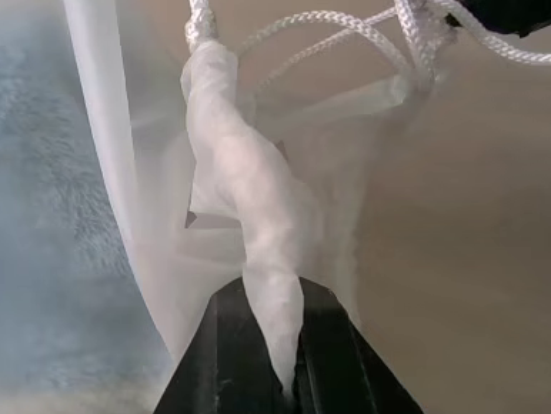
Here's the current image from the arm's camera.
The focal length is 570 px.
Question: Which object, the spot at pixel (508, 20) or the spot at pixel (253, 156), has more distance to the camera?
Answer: The spot at pixel (508, 20).

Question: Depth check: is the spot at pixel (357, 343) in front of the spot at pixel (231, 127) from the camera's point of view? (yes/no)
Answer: Yes.

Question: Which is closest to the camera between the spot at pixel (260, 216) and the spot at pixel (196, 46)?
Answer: The spot at pixel (260, 216).

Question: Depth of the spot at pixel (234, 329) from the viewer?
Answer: Approx. 6.9 cm.

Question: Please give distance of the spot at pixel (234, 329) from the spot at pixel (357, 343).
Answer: Approx. 1.5 cm.

